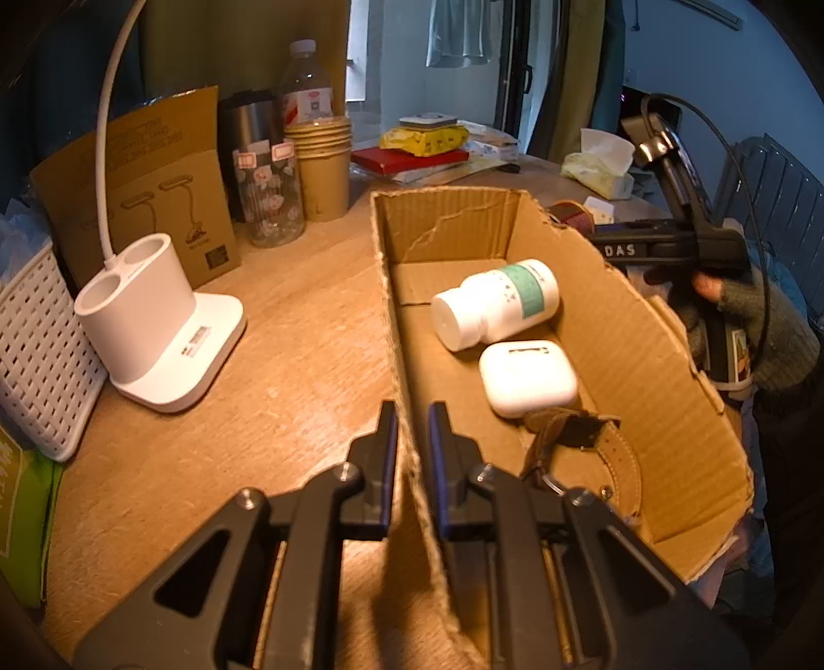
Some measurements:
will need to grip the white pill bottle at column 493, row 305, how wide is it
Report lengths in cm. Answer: about 4.0 cm
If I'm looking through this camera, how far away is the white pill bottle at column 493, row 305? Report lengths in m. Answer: about 0.169 m
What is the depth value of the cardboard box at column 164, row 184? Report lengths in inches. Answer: about 6.8 in
